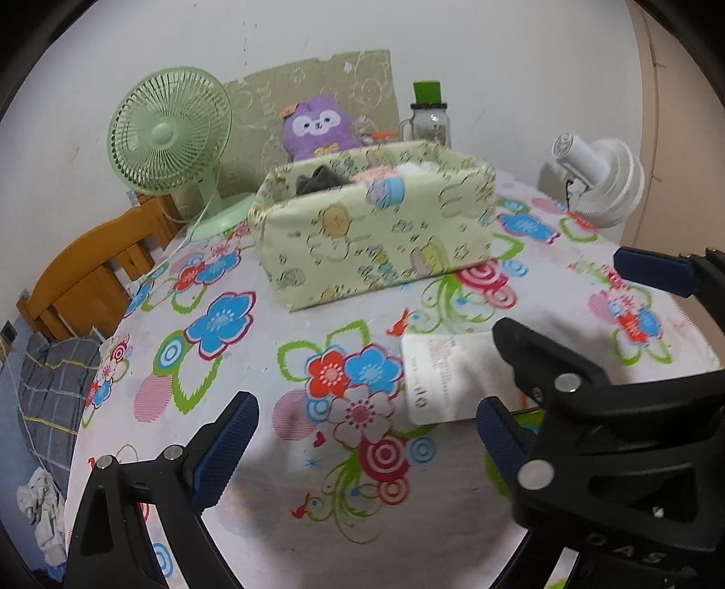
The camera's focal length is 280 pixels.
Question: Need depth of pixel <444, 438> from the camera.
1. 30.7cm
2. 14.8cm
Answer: 2. 14.8cm

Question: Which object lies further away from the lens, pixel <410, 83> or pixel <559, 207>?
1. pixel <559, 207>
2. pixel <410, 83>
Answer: 2. pixel <410, 83>

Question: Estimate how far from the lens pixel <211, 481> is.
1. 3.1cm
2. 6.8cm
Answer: 2. 6.8cm

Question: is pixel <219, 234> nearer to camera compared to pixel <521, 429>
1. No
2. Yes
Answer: 1. No

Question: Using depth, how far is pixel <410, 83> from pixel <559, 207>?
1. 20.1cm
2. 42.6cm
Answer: 2. 42.6cm

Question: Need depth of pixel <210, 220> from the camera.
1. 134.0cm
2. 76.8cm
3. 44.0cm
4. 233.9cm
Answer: 3. 44.0cm

